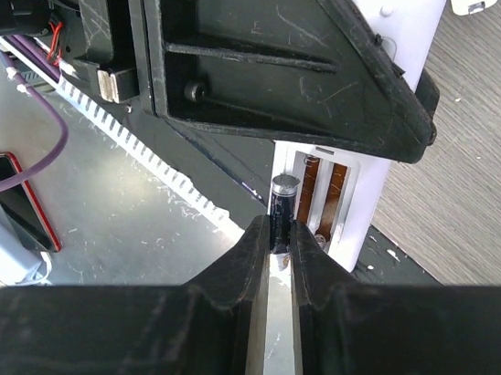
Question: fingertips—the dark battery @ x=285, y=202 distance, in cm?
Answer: Around 1.7 centimetres, I'd say.

